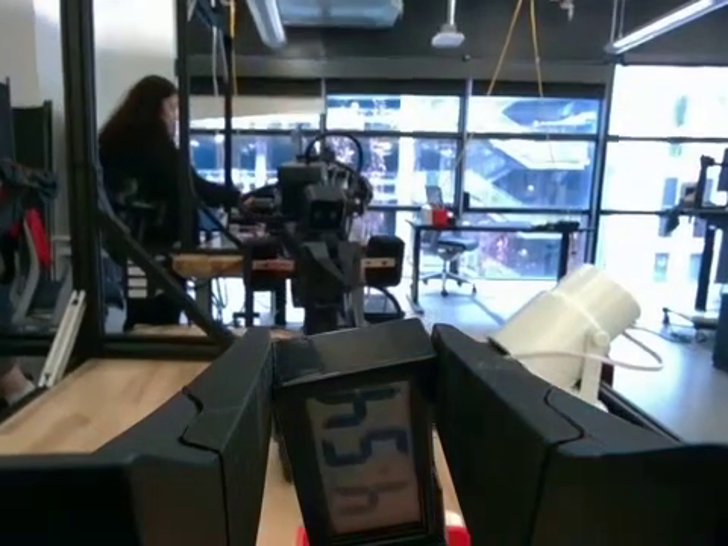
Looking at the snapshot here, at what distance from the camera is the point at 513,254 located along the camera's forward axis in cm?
437.9

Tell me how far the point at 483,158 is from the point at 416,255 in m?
1.085

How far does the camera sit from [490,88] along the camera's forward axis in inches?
172.67

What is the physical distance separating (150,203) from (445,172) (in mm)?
3079

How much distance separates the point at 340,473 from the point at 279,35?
4.498 metres

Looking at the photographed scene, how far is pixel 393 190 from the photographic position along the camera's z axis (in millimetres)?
4477

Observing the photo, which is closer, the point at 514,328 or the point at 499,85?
the point at 514,328

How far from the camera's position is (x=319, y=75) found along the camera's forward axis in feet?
14.312

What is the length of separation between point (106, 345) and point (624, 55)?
15.958ft

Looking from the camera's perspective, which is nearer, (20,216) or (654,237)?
(20,216)

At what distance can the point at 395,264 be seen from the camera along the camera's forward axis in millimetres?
598

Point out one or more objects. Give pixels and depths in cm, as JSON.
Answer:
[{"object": "small digital clock", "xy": [358, 440], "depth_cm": 9.9}]

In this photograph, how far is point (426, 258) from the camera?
166.94 inches

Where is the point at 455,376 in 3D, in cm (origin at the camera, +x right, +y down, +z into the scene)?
(1.6, 1.8, 9.0)

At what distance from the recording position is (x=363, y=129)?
442.9 cm

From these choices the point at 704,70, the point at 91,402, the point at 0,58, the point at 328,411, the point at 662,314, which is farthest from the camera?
the point at 704,70

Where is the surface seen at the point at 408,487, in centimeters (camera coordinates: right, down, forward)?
(0.9, 4.5, 10.4)

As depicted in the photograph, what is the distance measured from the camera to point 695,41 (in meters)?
4.393
